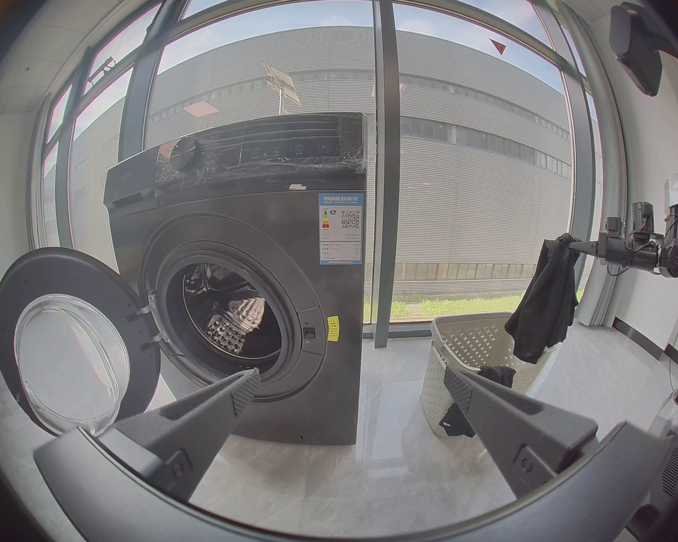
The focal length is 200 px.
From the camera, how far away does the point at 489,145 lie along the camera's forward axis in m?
0.763

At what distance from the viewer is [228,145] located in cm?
25.8

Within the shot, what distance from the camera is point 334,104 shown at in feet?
2.473

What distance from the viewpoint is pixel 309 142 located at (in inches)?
10.10

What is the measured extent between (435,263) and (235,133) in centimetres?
102.4

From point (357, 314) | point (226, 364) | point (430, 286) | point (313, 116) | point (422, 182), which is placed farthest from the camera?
point (430, 286)

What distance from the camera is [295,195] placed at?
0.284 metres

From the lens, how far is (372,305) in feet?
3.330

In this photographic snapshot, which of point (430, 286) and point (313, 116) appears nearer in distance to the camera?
point (313, 116)

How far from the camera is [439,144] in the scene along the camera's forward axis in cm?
78.5

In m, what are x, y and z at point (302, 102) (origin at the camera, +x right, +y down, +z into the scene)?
(-0.177, -0.787, 0.752)

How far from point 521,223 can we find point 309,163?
1.312m

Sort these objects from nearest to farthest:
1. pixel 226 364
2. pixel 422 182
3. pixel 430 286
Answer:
pixel 226 364
pixel 422 182
pixel 430 286

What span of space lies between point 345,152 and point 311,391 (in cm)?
47.5

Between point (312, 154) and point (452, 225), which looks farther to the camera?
point (452, 225)

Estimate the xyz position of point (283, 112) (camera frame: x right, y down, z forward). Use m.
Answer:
(-0.265, -0.737, 0.754)

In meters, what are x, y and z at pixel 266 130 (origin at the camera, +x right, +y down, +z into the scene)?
(-0.113, -0.214, 0.254)

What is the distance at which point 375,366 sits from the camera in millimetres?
872

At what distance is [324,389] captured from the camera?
0.409 m

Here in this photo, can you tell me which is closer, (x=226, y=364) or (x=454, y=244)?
(x=226, y=364)

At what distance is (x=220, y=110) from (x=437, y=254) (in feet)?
4.488

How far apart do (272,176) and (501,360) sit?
967 mm

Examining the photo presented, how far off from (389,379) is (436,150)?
3.555ft
